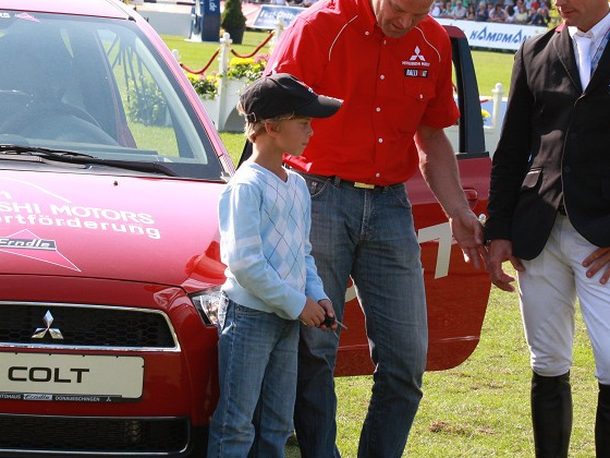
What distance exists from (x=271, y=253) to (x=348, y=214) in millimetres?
513

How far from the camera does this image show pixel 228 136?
17057 millimetres

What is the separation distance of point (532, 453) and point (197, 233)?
79.3 inches

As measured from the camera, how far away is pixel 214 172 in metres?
5.03

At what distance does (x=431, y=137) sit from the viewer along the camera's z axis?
15.9 feet

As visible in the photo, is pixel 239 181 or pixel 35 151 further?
pixel 35 151

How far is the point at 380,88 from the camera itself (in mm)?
4503

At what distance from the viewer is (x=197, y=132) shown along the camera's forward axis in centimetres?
522

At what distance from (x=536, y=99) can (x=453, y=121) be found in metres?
0.35

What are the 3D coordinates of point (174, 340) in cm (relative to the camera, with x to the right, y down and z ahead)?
(-39, 34, 407)

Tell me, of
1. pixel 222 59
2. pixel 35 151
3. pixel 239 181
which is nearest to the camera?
pixel 239 181

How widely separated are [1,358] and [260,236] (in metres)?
0.83

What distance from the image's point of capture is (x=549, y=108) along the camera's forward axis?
4.51 metres

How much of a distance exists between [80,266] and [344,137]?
1019mm

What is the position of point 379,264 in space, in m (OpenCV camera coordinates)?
(0.26, 0.12, 4.59)

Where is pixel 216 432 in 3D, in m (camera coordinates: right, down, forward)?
(-0.27, 0.62, 4.12)

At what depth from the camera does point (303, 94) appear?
408cm

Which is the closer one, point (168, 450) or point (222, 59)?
point (168, 450)

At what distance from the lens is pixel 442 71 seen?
4674 millimetres

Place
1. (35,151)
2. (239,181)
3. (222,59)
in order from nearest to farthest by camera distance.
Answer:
(239,181) < (35,151) < (222,59)

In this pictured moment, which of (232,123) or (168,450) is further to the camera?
(232,123)

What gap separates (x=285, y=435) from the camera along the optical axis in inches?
169

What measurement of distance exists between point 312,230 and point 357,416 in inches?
69.4
